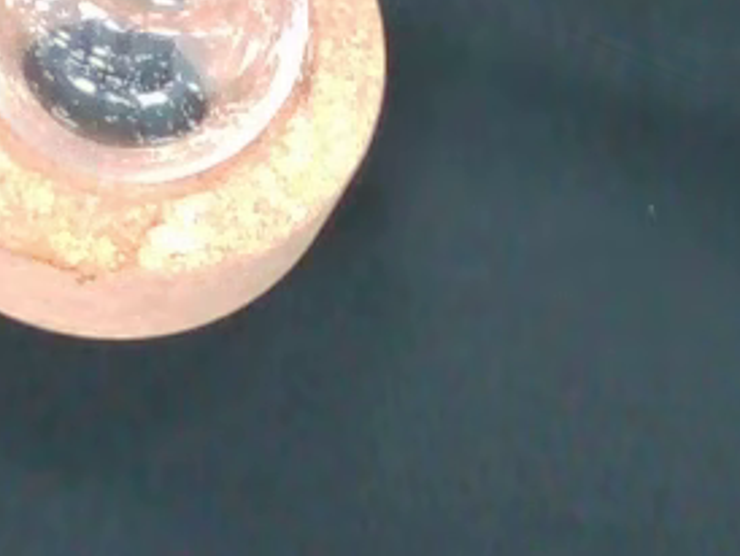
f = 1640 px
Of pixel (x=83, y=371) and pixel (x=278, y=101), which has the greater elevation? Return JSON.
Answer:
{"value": "pixel (x=278, y=101)"}
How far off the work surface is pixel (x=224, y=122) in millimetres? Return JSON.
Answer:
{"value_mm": 30}
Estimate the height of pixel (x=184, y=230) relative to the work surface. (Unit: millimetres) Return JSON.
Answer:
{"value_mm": 28}
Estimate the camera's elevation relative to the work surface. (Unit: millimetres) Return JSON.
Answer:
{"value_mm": 246}
